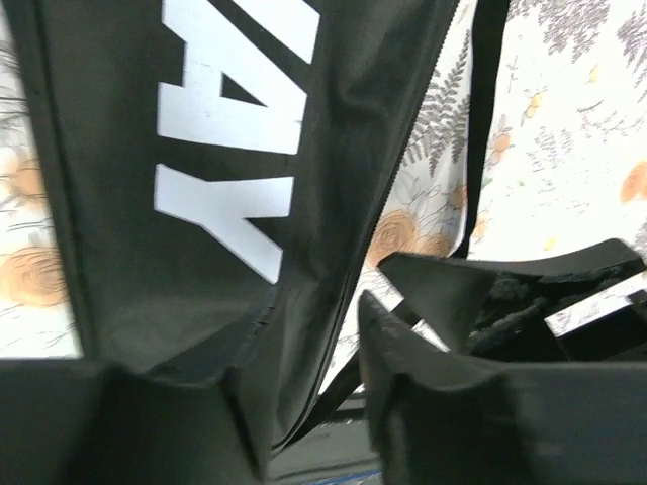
Which has the larger depth value, the spot at <455, 192> or the spot at <93, 164>? the spot at <455, 192>
From the camera's point of view, is the spot at <301, 457> more than 0.1 m away? True or false? true
Depth to the spot at <93, 298>, please. I need it in meters. ~0.15 m
I need to know which of the spot at <230, 266> and the spot at <456, 106> is farther from the camera. the spot at <456, 106>
How far into the scene is the spot at <581, 138>, counting from the camera? I need it in meters. ~0.30 m
